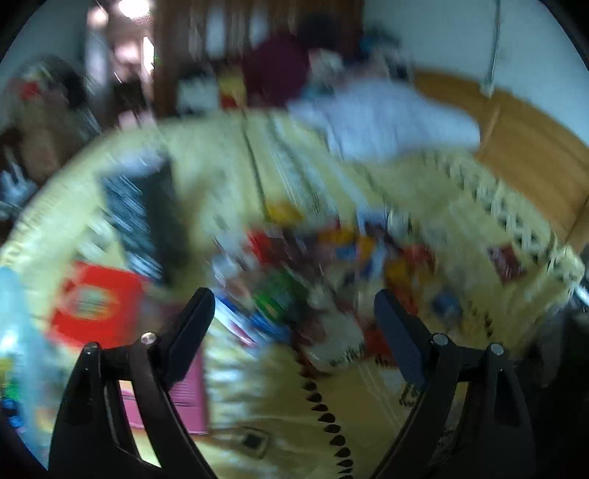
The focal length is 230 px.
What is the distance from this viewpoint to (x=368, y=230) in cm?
38.7

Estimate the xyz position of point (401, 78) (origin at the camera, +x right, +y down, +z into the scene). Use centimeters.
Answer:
(74.2, -104.1, 111.5)

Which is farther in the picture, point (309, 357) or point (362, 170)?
point (362, 170)

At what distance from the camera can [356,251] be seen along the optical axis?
367 millimetres

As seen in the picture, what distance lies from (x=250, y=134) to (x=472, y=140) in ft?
3.35

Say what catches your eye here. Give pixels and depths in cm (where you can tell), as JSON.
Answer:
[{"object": "red box", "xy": [95, 306]}, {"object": "white pillow", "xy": [386, 122], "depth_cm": 73.4}, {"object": "pink box", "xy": [184, 398], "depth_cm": 18.8}, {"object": "yellow patterned bedspread", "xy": [279, 398], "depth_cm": 21.7}, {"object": "black box", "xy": [143, 217], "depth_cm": 24.0}]

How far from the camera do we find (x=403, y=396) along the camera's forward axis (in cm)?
21.0

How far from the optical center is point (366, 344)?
265mm

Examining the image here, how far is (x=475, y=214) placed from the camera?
0.49 m

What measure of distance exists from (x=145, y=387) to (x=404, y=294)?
367 millimetres

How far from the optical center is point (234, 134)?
2.808 ft

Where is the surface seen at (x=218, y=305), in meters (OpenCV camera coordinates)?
(-0.102, 0.100, 0.294)

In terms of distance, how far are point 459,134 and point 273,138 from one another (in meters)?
0.82

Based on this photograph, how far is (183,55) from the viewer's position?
1285 mm

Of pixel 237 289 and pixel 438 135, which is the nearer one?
pixel 237 289

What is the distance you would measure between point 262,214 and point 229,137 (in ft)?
1.70

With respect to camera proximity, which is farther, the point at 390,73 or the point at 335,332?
the point at 390,73

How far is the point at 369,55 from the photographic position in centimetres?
118.1
